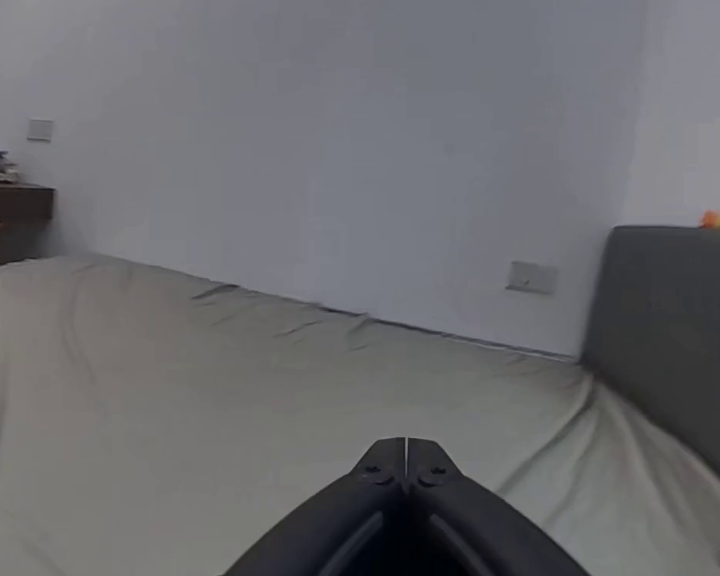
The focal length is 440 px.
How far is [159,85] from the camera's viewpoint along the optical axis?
1.500 m

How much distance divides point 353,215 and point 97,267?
961mm

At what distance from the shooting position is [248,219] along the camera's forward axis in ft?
5.048

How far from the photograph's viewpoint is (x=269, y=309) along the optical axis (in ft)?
4.530

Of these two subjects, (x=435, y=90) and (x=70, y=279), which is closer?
(x=70, y=279)

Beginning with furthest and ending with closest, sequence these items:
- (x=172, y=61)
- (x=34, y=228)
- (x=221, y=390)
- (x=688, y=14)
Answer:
(x=34, y=228) → (x=172, y=61) → (x=688, y=14) → (x=221, y=390)

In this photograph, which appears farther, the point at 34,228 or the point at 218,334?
the point at 34,228

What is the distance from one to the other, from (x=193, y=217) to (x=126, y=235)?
0.324 metres

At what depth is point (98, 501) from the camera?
41.5 cm

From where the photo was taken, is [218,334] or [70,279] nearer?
[218,334]

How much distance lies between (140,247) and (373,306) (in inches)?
37.50

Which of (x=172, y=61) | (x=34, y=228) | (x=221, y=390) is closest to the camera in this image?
(x=221, y=390)

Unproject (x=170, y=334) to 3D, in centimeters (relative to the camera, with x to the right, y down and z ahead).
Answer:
(-45.8, 11.3, 99.5)

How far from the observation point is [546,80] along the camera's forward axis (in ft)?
4.415

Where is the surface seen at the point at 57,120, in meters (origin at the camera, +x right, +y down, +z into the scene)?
(-1.384, -0.722, 1.576)

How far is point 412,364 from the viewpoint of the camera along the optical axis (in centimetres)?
112.0

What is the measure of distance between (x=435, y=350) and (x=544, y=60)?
43.20 inches

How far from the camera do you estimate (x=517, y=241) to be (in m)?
1.448

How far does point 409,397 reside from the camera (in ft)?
2.969

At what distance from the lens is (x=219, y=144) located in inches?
59.41

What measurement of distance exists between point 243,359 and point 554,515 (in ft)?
2.286

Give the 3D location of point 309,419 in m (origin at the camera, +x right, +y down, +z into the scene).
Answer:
(-0.091, 0.229, 0.740)

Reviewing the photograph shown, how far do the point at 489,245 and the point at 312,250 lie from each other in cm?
62.2
